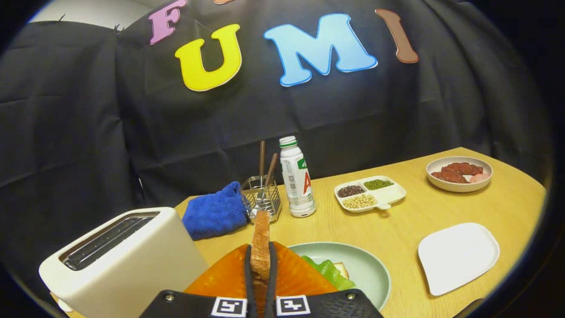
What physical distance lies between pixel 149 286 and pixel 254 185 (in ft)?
1.374

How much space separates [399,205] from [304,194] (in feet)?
0.747

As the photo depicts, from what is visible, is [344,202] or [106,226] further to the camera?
[344,202]

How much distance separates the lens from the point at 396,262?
0.224 m

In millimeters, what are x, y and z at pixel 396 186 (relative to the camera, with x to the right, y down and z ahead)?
(295, 76, 444)

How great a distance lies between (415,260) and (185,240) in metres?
0.329

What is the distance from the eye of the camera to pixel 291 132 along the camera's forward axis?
685 millimetres

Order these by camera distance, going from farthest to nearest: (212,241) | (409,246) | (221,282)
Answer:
(212,241)
(409,246)
(221,282)

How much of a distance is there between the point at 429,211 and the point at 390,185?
152 millimetres

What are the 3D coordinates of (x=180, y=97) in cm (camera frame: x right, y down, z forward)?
(-42.2, -30.4, 72.4)

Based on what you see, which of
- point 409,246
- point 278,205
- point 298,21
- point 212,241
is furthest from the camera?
point 298,21

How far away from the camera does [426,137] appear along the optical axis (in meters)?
0.617

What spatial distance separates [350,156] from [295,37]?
538 mm

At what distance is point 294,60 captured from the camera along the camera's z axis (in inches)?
24.48

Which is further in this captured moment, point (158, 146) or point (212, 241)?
point (158, 146)

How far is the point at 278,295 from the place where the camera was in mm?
72

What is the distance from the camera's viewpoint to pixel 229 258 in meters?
0.111

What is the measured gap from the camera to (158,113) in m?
0.752

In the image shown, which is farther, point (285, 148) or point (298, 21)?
point (298, 21)

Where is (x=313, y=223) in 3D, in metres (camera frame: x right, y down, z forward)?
(0.070, 0.161, 0.409)

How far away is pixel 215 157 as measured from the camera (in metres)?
0.757

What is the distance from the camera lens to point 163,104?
0.740m

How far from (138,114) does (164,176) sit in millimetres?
387
